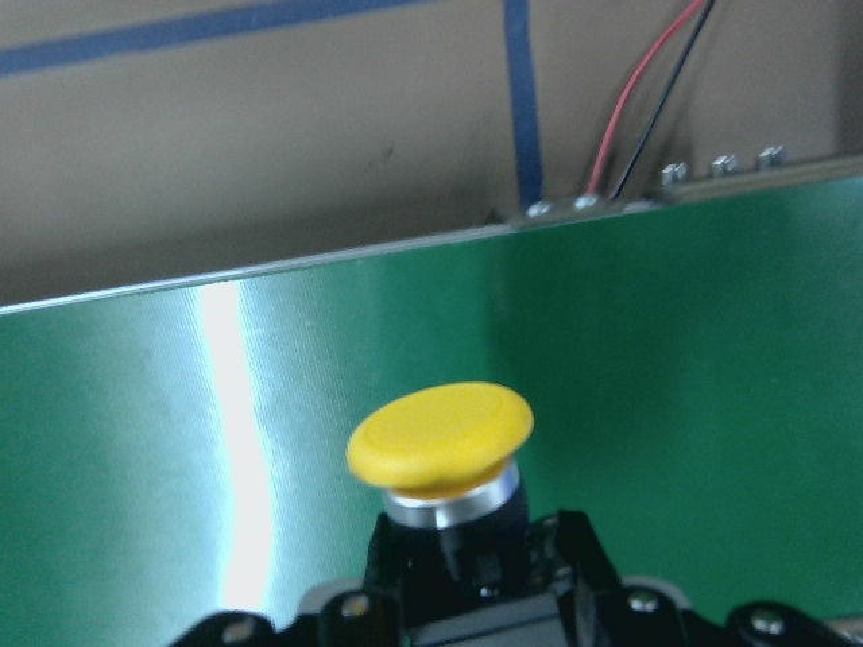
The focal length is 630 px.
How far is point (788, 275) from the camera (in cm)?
18.9
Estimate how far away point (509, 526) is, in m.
0.142
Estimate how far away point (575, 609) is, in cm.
13.1
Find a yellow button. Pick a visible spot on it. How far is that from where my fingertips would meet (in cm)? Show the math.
Where the fingertips would meet: at (480, 549), depth ≈ 16.0 cm
Yellow button: at (445, 438), depth ≈ 14.3 cm
Forward = object depth − fingertip depth = 14.3 − 16.0 = -1.7 cm
Right of the fingertips ≈ -0.9 cm
Down from the fingertips ≈ -3.1 cm
Straight-line distance = √(forward² + right² + down²) = √((-1.7)² + (-0.9)² + (-3.1)²) = 3.6 cm
